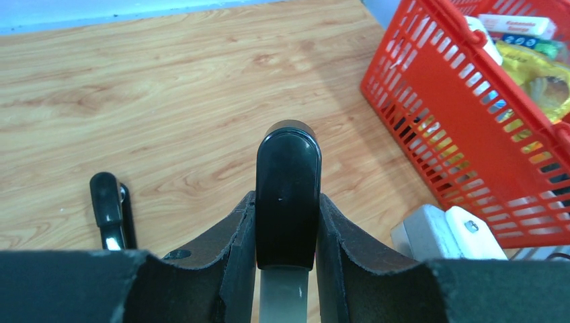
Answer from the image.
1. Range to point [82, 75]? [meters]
0.450 meters.
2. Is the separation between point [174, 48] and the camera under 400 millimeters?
No.
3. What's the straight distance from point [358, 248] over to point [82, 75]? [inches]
20.9 inches.
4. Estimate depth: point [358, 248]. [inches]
3.2 inches.
